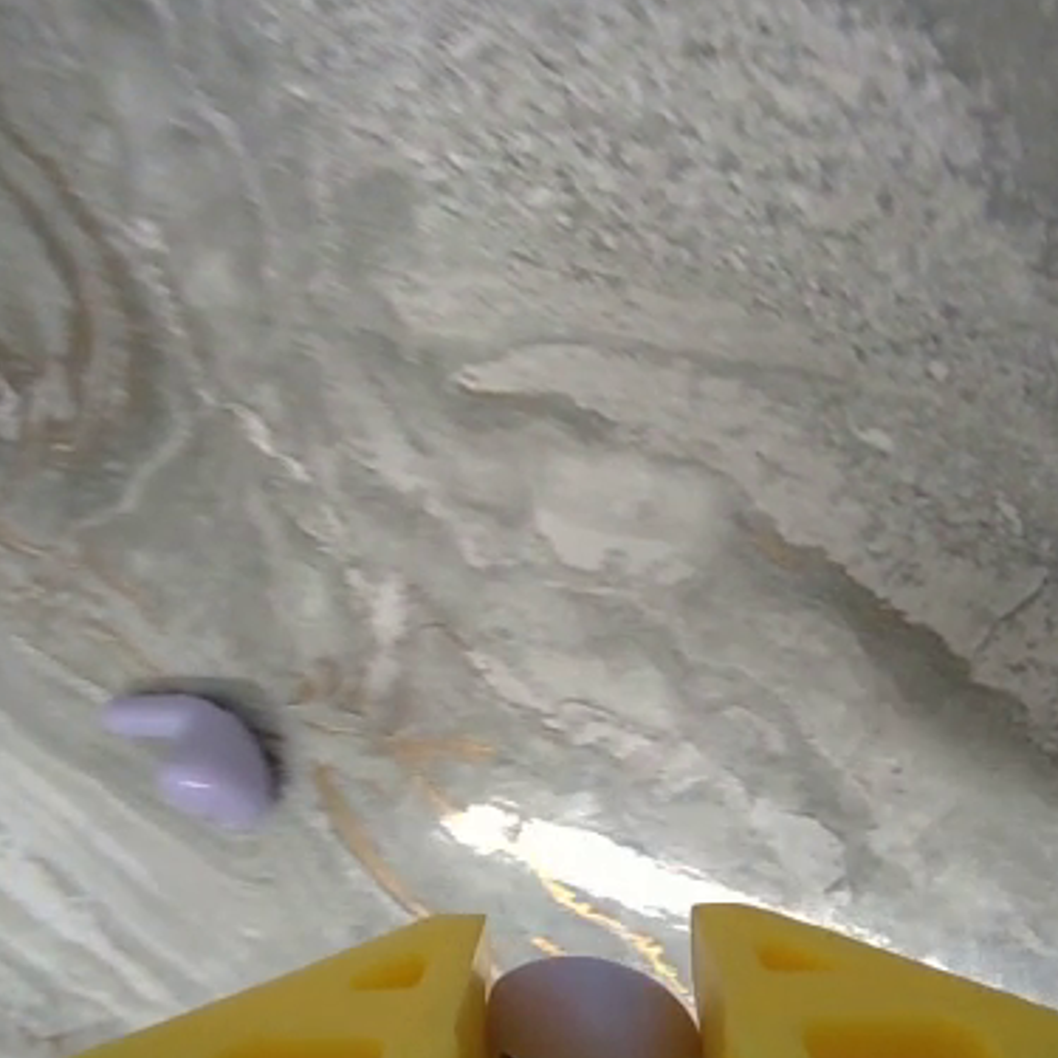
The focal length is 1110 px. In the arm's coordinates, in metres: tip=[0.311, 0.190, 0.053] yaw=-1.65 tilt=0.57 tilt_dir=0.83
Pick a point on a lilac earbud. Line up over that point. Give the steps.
Lilac earbud: pixel (198, 751)
Spot straight below the gripper: (591, 960)
Error right in the image ≈ -0.076 m
Error up in the image ≈ 0.002 m
Image right, in the arm's axes = (cos(yaw), sin(yaw)) = (cos(-1.65), sin(-1.65)) = (-0.079, -0.997)
Image up, in the arm's axes = (-sin(yaw), cos(yaw)) = (0.997, -0.079)
Move = error right × image right + error up × image up = -0.076 × (-0.079, -0.997) + 0.002 × (0.997, -0.079) = (0.008, 0.076) m
Goal = tip + move = (0.311, 0.190) + (0.008, 0.076) = (0.319, 0.266) m
Distance to move = √(0.008² + 0.076²) = 0.076 m
Lined up before the move (within 0.02 m)? 0.076 ≥ 0.02, so no
